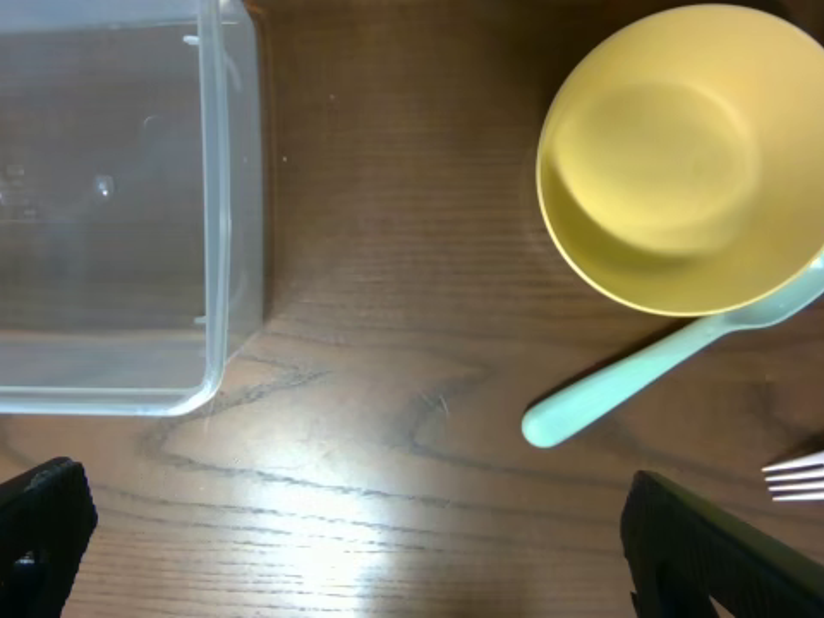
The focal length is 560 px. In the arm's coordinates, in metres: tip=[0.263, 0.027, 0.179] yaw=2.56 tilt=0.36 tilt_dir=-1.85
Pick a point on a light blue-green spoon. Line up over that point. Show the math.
Light blue-green spoon: pixel (581, 404)
Spot straight below the gripper: (392, 342)
Gap right in the picture ≈ 0.092 m
Gap up in the picture ≈ -0.028 m
Picture right, in the arm's axes = (cos(yaw), sin(yaw)) = (cos(2.56), sin(2.56)) = (-0.836, 0.549)
Picture up, in the arm's axes = (-sin(yaw), cos(yaw)) = (-0.549, -0.836)
Move = gap right * picture right + gap up * picture up = 0.092 * (-0.836, 0.549) + (-0.028) * (-0.549, -0.836) = (-0.062, 0.074) m
Goal = tip + move = (0.263, 0.027) + (-0.062, 0.074) = (0.201, 0.101) m
Length of the move = sqrt((-0.062)^2 + 0.074^2) = 0.097 m
Lined up before moving (within 0.02 m)? 0.097 >= 0.02, so no
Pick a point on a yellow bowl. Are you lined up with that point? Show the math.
Yellow bowl: pixel (699, 153)
Spot straight below the gripper: (392, 342)
Gap right in the picture ≈ 0.141 m
Gap up in the picture ≈ 0.091 m
Picture right, in the arm's axes = (cos(yaw), sin(yaw)) = (cos(2.56), sin(2.56)) = (-0.836, 0.549)
Picture up, in the arm's axes = (-sin(yaw), cos(yaw)) = (-0.549, -0.836)
Move = gap right * picture right + gap up * picture up = 0.141 * (-0.836, 0.549) + 0.091 * (-0.549, -0.836) = (-0.168, 0.001) m
Goal = tip + move = (0.263, 0.027) + (-0.168, 0.001) = (0.095, 0.028) m
Length of the move = sqrt((-0.168)^2 + 0.001^2) = 0.168 m
Lined up (within 0.02 m)? 0.168 >= 0.02, so no
